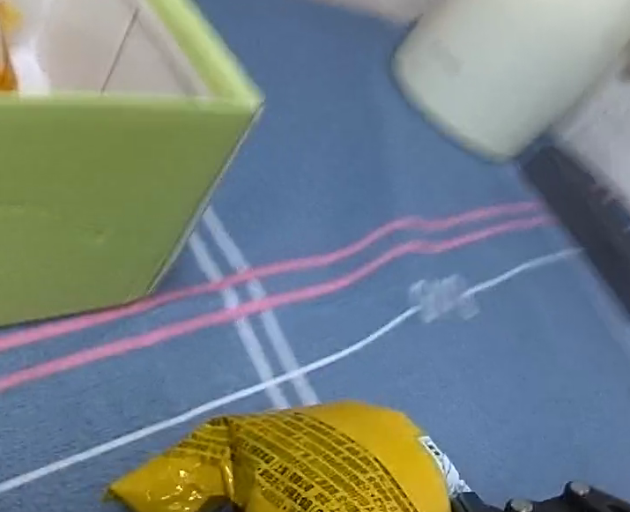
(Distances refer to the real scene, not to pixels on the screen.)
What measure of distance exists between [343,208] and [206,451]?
212 mm

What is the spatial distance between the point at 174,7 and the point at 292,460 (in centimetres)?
15.1

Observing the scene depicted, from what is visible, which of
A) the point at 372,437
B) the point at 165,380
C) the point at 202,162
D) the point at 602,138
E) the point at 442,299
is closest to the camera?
the point at 372,437

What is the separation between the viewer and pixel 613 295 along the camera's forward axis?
461mm

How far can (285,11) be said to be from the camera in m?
0.484

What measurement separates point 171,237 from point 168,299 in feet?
0.126

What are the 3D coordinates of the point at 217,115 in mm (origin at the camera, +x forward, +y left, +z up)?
(177, 27, 39)

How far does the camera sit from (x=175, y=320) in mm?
237

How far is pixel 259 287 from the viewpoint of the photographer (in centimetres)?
27.1

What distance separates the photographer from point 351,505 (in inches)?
4.84

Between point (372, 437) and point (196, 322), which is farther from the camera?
point (196, 322)

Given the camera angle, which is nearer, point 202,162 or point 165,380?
point 202,162

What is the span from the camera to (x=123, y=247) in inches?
7.94

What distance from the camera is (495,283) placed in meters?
0.378

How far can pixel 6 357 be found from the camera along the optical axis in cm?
19.2

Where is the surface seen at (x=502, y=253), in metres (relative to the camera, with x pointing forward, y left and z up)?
(0.407, -0.118, 0.004)

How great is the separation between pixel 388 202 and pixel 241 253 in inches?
4.67
